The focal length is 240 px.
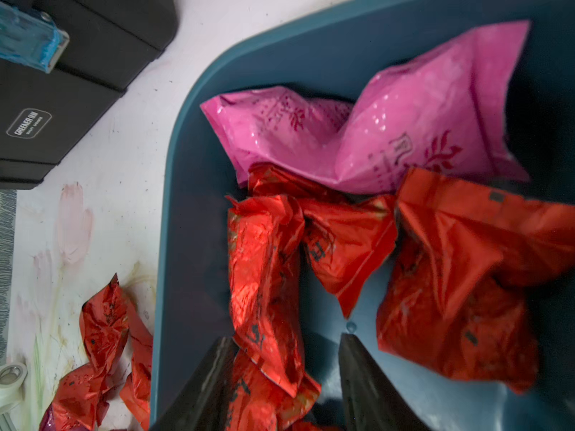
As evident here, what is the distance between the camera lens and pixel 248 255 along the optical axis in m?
0.121

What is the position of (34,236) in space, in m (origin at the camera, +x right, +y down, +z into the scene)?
(-0.417, 0.032, 0.388)

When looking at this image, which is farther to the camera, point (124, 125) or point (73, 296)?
point (73, 296)

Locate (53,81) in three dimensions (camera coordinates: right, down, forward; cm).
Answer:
(-21.6, -11.5, 21.6)

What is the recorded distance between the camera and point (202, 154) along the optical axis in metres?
0.133

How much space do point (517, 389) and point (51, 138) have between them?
44.6 cm

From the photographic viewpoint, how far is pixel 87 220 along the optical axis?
302mm

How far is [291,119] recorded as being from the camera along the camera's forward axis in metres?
0.105

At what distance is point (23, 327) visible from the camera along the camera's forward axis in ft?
1.332

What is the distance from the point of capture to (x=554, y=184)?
102 mm

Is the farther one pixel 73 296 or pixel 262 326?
pixel 73 296

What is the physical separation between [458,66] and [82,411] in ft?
1.214

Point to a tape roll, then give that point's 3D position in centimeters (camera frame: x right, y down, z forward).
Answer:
(8, 383), at (-43.9, 24.7, 37.4)

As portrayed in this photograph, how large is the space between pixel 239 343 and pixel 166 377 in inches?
1.67

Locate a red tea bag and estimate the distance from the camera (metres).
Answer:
(266,261), 0.114 metres

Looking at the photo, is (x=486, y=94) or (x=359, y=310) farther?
(x=359, y=310)

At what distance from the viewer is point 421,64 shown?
0.080 meters

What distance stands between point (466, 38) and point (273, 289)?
11.1cm

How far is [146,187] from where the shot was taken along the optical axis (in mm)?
243
